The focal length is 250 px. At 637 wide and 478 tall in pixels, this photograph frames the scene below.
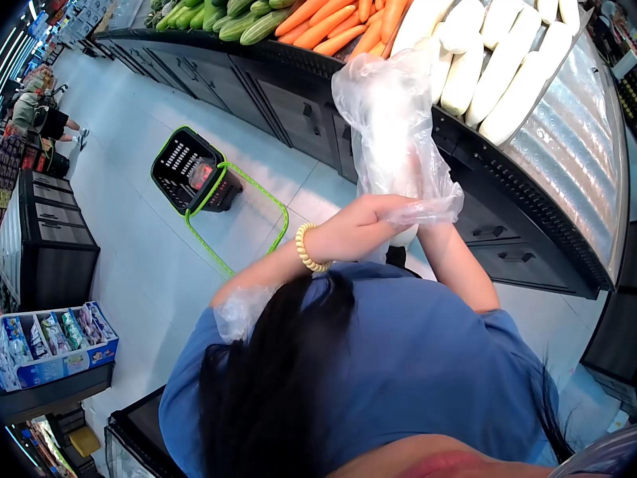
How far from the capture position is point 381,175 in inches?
10.52

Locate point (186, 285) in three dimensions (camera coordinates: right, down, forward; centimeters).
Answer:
(-99.5, 35.5, 162.8)

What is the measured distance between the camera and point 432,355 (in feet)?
0.593

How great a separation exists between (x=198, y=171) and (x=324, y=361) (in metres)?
1.544

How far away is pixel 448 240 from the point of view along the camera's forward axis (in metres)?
0.325

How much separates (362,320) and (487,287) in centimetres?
24.5

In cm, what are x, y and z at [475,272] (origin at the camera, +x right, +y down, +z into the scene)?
(23.9, 5.2, 31.5)

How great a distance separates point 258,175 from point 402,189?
1.379m

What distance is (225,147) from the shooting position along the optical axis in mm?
1547

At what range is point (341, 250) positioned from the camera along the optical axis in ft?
0.777

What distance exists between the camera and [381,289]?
268mm

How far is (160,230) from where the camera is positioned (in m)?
1.586

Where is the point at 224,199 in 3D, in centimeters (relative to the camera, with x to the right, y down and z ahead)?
(-55.4, -22.8, 135.1)

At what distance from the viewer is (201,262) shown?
5.101 feet

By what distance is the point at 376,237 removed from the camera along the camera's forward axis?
0.231m
